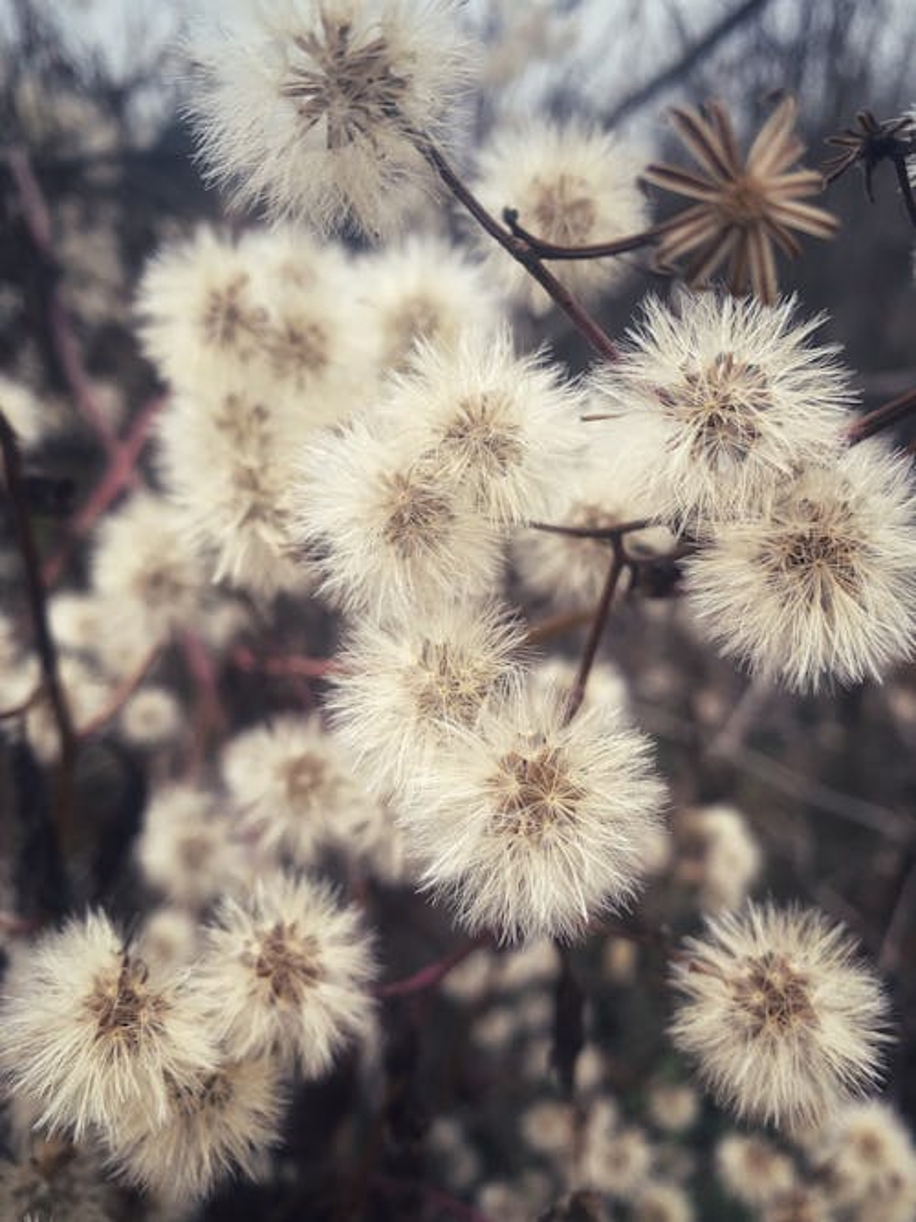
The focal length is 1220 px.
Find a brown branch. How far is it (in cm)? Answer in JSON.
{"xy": [521, 253], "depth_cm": 8.8}
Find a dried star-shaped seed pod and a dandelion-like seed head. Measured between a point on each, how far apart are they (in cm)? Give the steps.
Dried star-shaped seed pod: at (739, 200), depth: about 8.0 cm
Dandelion-like seed head: at (535, 816), depth: about 9.0 cm
Gap in the image plane: about 4.4 cm
Depth gap = 9.0 - 8.0 = 1.0 cm
Straight-line distance = sqrt(gap in the image plane^2 + depth gap^2) = sqrt(4.4^2 + 1.0^2) = 4.5 cm
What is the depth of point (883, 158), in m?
0.087
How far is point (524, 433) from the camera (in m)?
0.092
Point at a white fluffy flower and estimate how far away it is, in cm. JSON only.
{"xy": [724, 403], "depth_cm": 8.8}
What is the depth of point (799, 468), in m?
0.088
